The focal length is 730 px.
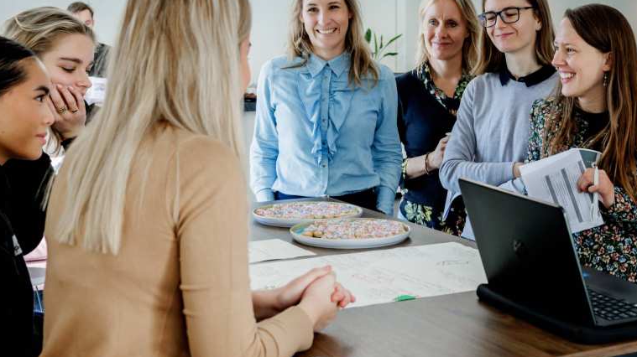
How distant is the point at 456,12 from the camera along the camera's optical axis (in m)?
2.69

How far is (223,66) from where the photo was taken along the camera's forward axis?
3.71ft

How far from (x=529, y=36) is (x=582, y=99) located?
37 cm

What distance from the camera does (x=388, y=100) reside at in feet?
8.78

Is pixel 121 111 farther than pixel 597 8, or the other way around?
pixel 597 8

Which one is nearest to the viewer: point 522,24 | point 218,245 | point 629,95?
point 218,245

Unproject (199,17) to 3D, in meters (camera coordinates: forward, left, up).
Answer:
(1.11, 0.18, 0.25)

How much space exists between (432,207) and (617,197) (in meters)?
0.90

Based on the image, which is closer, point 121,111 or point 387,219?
point 121,111

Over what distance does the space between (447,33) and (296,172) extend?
75 centimetres

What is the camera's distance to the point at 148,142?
1078 mm

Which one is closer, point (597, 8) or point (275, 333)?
point (275, 333)

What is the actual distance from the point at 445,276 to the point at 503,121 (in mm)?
857

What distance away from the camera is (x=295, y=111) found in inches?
104

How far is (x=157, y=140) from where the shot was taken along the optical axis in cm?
107

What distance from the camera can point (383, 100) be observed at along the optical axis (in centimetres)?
267

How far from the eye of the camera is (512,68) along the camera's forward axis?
2356 millimetres

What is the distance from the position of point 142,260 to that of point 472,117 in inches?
62.0

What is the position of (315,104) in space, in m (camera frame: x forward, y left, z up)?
(2.62, 0.01, 0.27)

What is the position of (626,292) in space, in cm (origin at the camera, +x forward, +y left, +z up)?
(138, -58, -21)

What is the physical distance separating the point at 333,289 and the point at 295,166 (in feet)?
4.51

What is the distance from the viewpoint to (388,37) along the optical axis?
6803 mm

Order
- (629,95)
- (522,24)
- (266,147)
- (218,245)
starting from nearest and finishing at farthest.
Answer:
(218,245)
(629,95)
(522,24)
(266,147)
